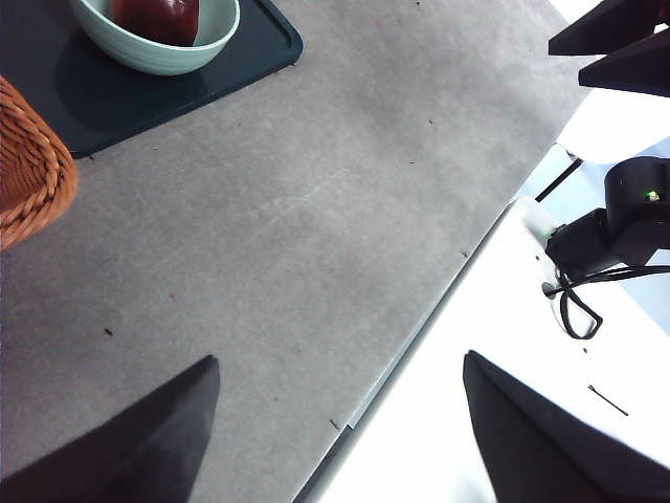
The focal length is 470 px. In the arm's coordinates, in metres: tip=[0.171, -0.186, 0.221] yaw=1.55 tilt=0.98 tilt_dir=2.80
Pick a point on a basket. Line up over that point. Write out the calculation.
Basket: pixel (32, 167)
Where the gripper would land: (200, 466)
Offset right in the image ≈ -0.120 m
Offset up in the image ≈ 0.132 m
Image right, in the arm's axes = (cos(yaw), sin(yaw)) = (cos(1.55), sin(1.55)) = (0.021, 1.000)
Image up, in the arm's axes = (-sin(yaw), cos(yaw)) = (-1.000, 0.021)
Move = offset right × image right + offset up × image up = -0.120 × (0.021, 1.000) + 0.132 × (-1.000, 0.021) = (-0.135, -0.117) m
New position = tip + move = (0.171, -0.186) + (-0.135, -0.117) = (0.036, -0.303) m
Length of the move = √((-0.135)² + (-0.117)²) = 0.179 m
Lined up to begin with (within 0.02 m)? 0.179 ≥ 0.02, so no
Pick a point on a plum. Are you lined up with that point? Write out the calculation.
Plum: pixel (157, 19)
Where the gripper would land: (200, 466)
Offset right in the image ≈ -0.085 m
Offset up in the image ≈ 0.279 m
Image right, in the arm's axes = (cos(yaw), sin(yaw)) = (cos(1.55), sin(1.55)) = (0.021, 1.000)
Image up, in the arm's axes = (-sin(yaw), cos(yaw)) = (-1.000, 0.021)
Move = offset right × image right + offset up × image up = -0.085 × (0.021, 1.000) + 0.279 × (-1.000, 0.021) = (-0.281, -0.079) m
New position = tip + move = (0.171, -0.186) + (-0.281, -0.079) = (-0.110, -0.265) m
Length of the move = √((-0.281)² + (-0.079)²) = 0.292 m
Lined up (within 0.02 m)? 0.292 ≥ 0.02, so no
